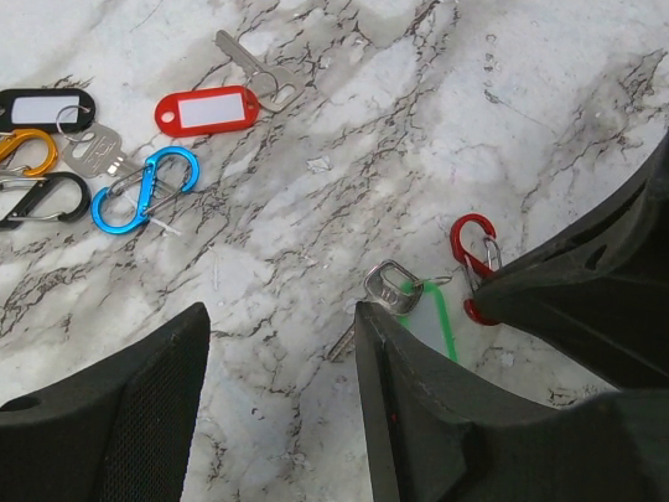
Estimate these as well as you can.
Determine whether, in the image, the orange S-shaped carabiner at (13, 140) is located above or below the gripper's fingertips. In the image, the orange S-shaped carabiner at (13, 140) is above the gripper's fingertips.
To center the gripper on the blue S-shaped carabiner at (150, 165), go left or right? Horizontally, the blue S-shaped carabiner at (150, 165) is offset from the gripper to the left.
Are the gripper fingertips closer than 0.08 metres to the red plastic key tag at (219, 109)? No.
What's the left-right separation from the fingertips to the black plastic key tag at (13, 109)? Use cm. Measured sideways from the fingers, the position of the black plastic key tag at (13, 109) is 12.5 centimetres left.
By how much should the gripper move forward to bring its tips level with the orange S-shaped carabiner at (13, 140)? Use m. The forward distance from the fingertips along the gripper's axis to the orange S-shaped carabiner at (13, 140) is 0.094 metres.
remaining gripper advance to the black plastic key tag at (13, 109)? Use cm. To be level with the black plastic key tag at (13, 109), the gripper must still advance 11.1 centimetres.
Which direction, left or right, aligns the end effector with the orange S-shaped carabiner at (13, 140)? The lateral correction needed for the orange S-shaped carabiner at (13, 140) is to the left.
